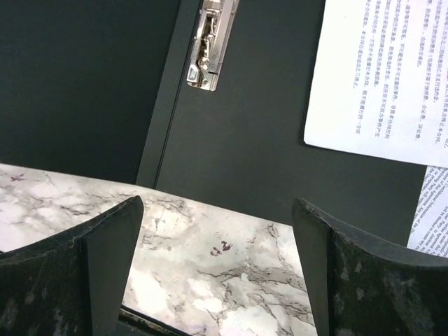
What's the distance from the claw tips to the metal clip at (217, 13)? No need to be exact. -> about 19 cm
Please say distance from gripper finger tip until the paper at (379, 99). No need to be exact. -> about 19 cm
